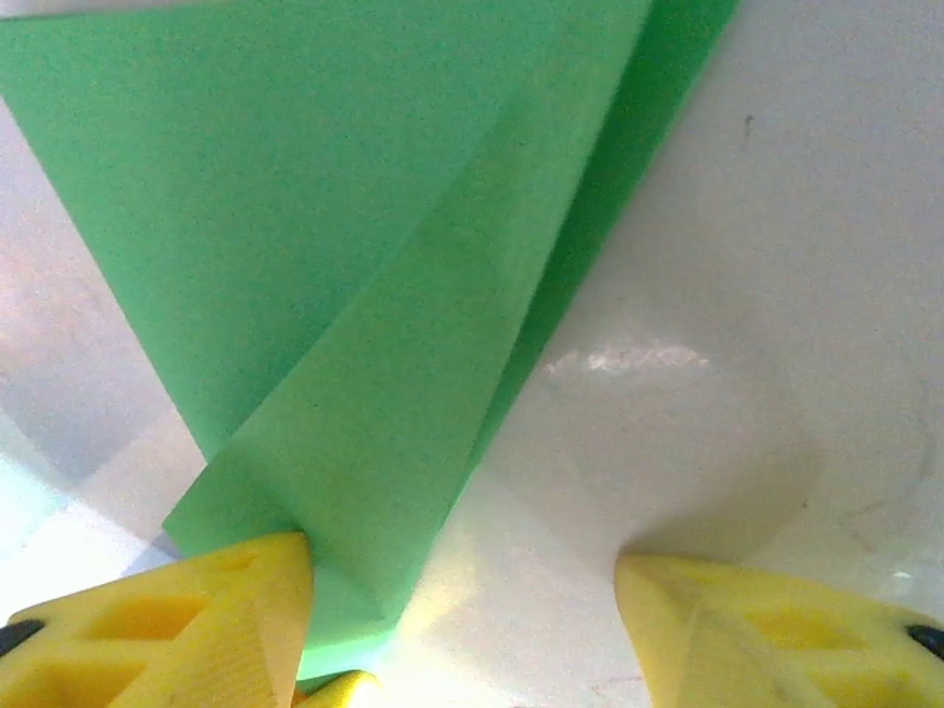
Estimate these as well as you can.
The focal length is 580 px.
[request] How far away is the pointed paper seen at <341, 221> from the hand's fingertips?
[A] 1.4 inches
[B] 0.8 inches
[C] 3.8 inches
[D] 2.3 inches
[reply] [D] 2.3 inches
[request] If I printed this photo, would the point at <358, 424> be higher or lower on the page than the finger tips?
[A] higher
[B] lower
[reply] [A] higher
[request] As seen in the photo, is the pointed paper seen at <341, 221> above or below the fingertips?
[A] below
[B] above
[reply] [B] above
